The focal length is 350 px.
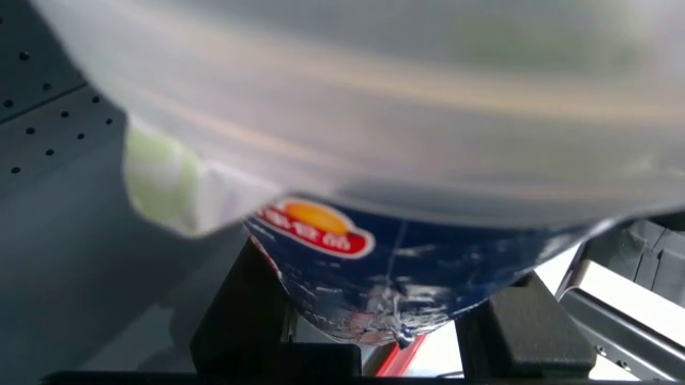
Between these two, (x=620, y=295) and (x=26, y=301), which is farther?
(x=620, y=295)

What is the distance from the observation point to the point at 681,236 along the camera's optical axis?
0.404m

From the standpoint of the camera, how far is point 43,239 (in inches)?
8.82

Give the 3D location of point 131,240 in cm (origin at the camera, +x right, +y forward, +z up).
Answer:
(-14.6, 23.9, -3.0)

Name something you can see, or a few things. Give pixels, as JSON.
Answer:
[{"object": "tilted can", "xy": [374, 266]}]

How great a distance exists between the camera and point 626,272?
14.96 inches

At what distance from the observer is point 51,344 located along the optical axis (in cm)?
19.9

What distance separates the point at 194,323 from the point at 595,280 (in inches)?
15.79

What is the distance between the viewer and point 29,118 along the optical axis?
0.672ft

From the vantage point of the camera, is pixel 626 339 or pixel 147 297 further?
pixel 626 339

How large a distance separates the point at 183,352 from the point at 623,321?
0.414m

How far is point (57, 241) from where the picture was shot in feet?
0.740

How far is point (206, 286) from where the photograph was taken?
9.29 inches

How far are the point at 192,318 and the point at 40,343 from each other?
8.1 cm

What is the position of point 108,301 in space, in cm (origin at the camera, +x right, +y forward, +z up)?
(-14.7, 21.8, -6.6)

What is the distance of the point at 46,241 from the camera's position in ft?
0.735
